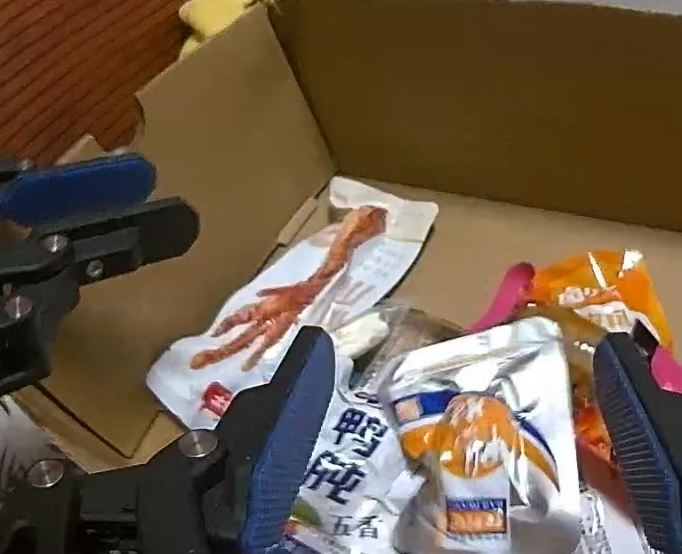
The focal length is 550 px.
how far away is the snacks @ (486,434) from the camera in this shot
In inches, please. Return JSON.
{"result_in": 6.5}
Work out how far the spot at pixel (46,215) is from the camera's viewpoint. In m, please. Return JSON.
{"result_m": 0.168}
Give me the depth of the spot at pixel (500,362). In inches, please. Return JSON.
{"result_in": 7.1}
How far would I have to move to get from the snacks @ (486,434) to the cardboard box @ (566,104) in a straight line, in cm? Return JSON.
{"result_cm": 16.2}
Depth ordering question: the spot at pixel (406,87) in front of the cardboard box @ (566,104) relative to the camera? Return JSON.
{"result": false}
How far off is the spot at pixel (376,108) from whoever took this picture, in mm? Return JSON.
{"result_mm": 301}
